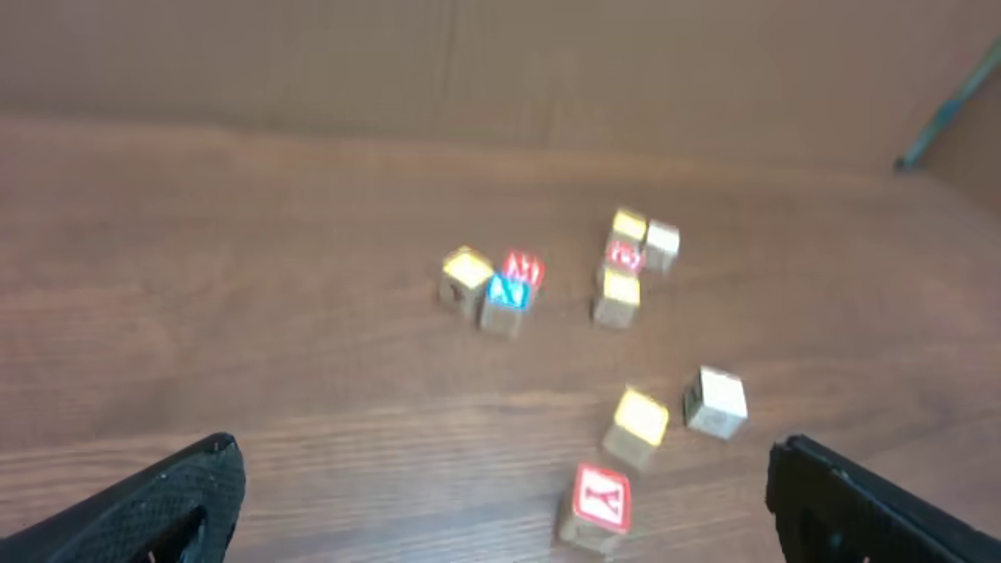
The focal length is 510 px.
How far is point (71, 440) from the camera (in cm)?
26.8
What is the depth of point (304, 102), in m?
0.56
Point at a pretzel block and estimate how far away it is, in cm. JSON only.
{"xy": [634, 437], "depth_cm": 31.2}
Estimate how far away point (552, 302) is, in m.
0.43
